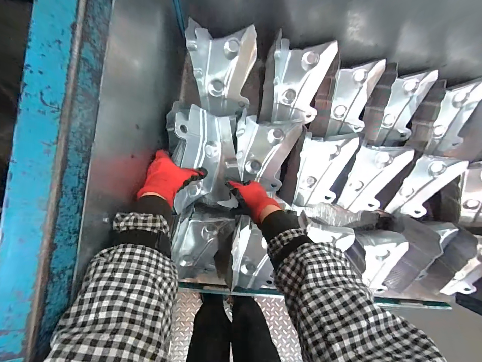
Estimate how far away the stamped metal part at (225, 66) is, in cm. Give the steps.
Edge pixels: (189, 18), (235, 114)
Physical size ≈ 24.9 cm
Size in the image = √((235 − 189)² + (114 − 18)²) = 106 px
Focal length ≈ 210 px
Distance from the camera = focal length × physical size / size in the image = 210 × 24.9 / 106 = 49.3 cm
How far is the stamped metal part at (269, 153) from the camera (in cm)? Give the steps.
Edge pixels: (272, 122), (272, 194)
Physical size ≈ 16.8 cm
Size in the image = 194 − 122 = 72 px
Distance from the camera = focal length × physical size / size in the image = 210 × 16.8 / 72 = 49.0 cm
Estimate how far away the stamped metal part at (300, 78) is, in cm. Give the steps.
Edge pixels: (279, 31), (279, 121)
Physical size ≈ 21.3 cm
Size in the image = 121 − 31 = 90 px
Distance from the camera = focal length × physical size / size in the image = 210 × 21.3 / 90 = 49.7 cm
